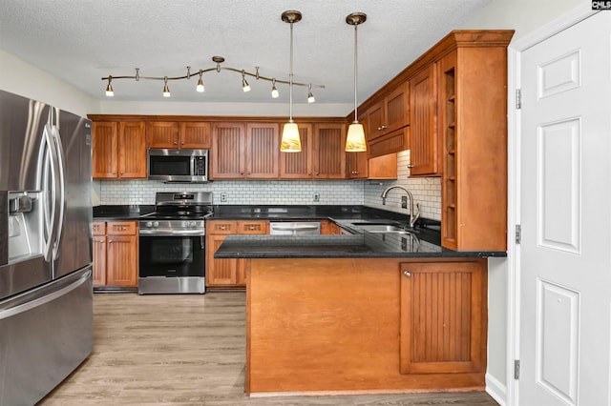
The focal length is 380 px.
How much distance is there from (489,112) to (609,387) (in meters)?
1.43

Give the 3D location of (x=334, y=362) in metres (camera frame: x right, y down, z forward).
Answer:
(0.18, 0.97, 2.31)

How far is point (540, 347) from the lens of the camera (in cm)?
197

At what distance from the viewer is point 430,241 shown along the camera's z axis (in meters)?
2.63

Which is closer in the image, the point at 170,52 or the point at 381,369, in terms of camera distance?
the point at 381,369

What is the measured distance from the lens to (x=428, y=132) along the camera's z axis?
2.47 m

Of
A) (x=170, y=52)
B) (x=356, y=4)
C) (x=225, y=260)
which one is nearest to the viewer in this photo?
(x=356, y=4)

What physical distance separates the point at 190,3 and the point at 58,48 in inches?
60.9

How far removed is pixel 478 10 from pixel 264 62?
1810 mm

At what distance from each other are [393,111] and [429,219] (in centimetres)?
101

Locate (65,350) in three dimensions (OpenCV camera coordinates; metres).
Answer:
(-1.54, 0.95, 2.44)

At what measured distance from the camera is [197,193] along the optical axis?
518 cm

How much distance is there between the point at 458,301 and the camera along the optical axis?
2348 millimetres

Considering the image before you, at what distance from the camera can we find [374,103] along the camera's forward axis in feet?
11.8

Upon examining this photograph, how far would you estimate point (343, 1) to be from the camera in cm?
241

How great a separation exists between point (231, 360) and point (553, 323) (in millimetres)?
2059

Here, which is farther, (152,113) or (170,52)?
(152,113)

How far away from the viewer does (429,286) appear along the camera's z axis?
7.64ft

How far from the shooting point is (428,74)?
8.09 feet

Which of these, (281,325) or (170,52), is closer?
(281,325)

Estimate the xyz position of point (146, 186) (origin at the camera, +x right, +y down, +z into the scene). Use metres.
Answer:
(-2.16, -0.23, 5.19)

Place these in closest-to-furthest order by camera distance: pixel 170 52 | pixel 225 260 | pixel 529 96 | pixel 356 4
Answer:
pixel 529 96 → pixel 356 4 → pixel 170 52 → pixel 225 260

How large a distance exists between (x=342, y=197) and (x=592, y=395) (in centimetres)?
390
